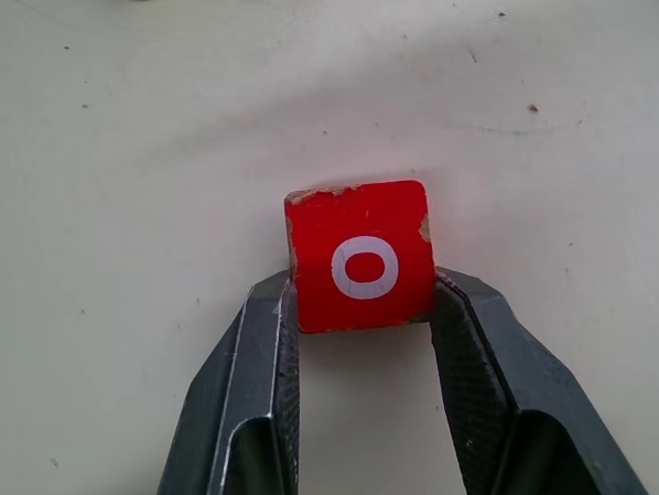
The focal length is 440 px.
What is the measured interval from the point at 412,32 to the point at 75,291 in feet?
0.361

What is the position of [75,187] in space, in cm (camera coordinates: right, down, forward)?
(-6.6, -1.6, 11.2)

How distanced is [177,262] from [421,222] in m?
0.060

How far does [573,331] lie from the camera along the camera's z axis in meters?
0.103

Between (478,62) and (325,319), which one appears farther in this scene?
(478,62)

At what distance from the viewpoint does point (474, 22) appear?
0.378 ft

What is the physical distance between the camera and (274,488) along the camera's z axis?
0.065 meters

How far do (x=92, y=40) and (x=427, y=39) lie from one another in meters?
0.090

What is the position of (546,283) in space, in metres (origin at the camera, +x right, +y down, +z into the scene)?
(0.052, 0.009, 0.105)

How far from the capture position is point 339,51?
0.377 feet

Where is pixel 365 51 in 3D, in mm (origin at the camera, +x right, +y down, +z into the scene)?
(9, -52, 115)

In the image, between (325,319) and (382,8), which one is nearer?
(325,319)

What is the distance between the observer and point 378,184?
3.72 inches

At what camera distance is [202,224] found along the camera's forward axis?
0.109 m

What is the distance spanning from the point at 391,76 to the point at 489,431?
8.8 centimetres

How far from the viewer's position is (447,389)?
0.082 metres

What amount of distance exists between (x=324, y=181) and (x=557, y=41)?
0.235ft

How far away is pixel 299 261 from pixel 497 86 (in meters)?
0.070

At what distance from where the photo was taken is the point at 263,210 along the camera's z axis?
11.0cm

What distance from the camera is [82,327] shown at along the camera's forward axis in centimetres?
10.7
